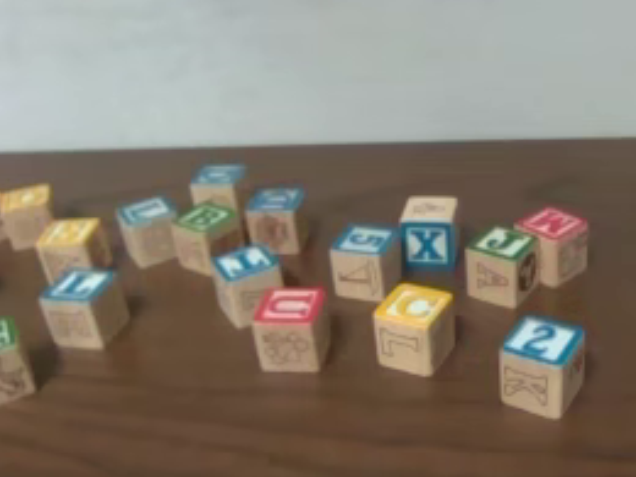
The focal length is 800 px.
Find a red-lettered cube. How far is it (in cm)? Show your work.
Pixel: (292, 326)
Opposite edges: (291, 289), (291, 370)
Apparent span = 370 - 289 = 81 px
Physical span ≈ 3.9 cm
Distance = focal length × physical span / apparent span = 800 × 3.9 / 81 = 38.5 cm
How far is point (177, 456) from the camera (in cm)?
34.4
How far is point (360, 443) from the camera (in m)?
0.34
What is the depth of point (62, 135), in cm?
65.9
